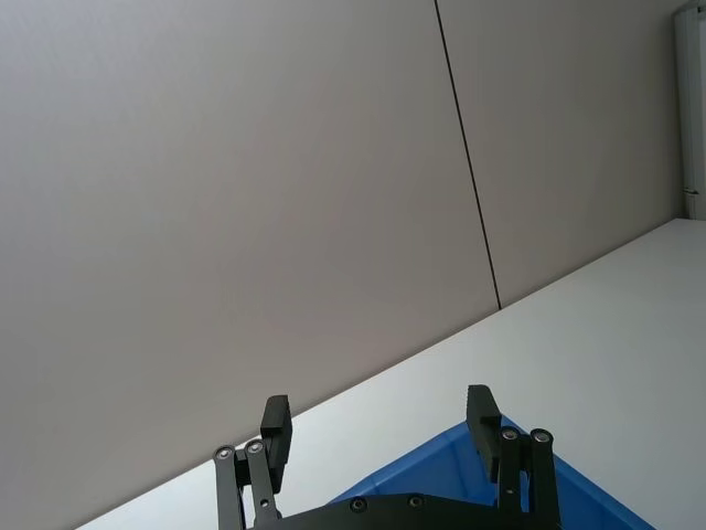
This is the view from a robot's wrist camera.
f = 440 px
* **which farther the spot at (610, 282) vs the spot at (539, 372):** spot at (610, 282)
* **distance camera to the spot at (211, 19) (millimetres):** 456
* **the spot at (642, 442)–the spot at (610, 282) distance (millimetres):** 322
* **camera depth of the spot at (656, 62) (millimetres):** 717
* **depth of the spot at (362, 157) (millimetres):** 549
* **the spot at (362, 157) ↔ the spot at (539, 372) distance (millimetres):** 333
